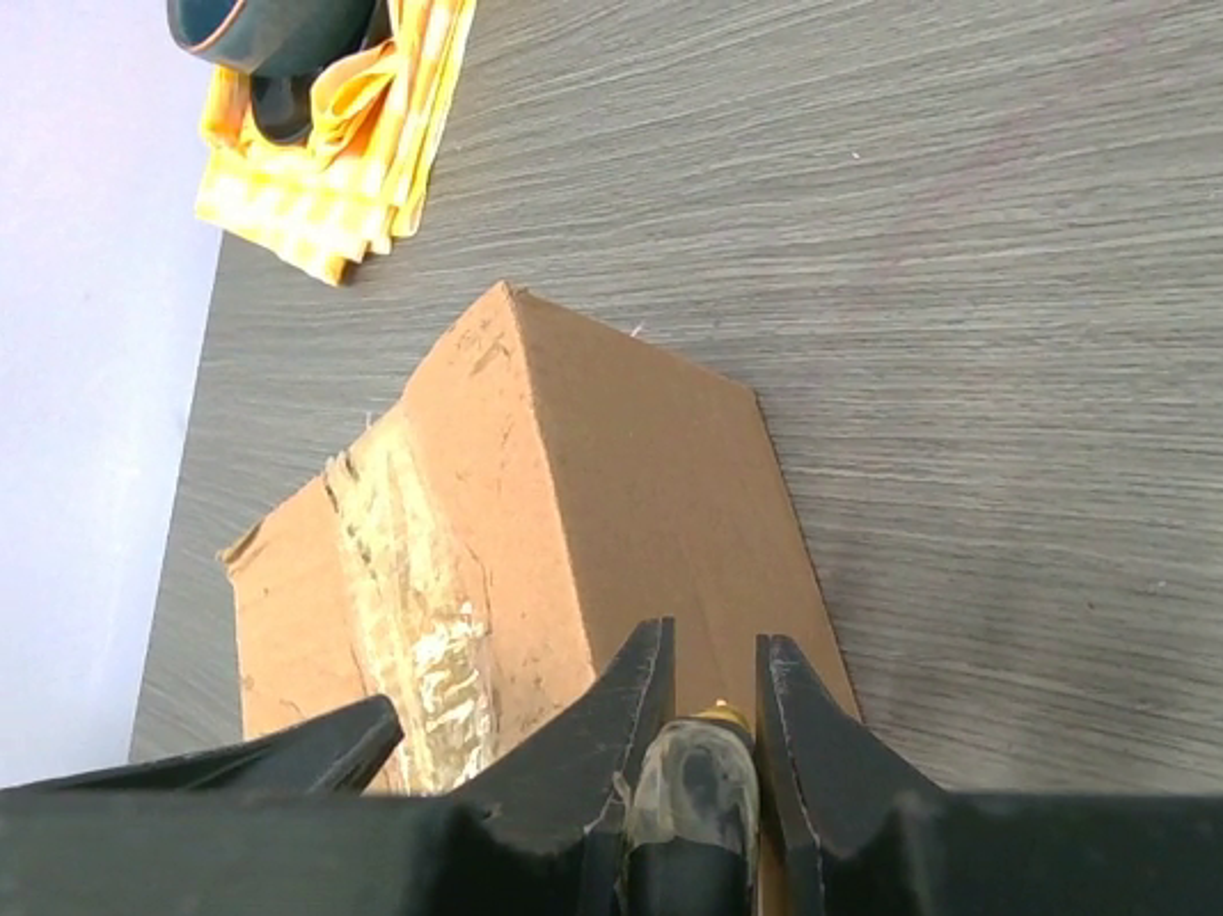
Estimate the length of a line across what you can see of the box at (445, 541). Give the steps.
Real size ≈ 18.7 cm
Edges: (232, 583), (778, 478)
Apparent size = √((778 - 232)² + (583 - 478)²) = 556 px
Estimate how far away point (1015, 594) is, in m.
0.24
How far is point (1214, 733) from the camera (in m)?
0.21
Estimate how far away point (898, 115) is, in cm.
28.3
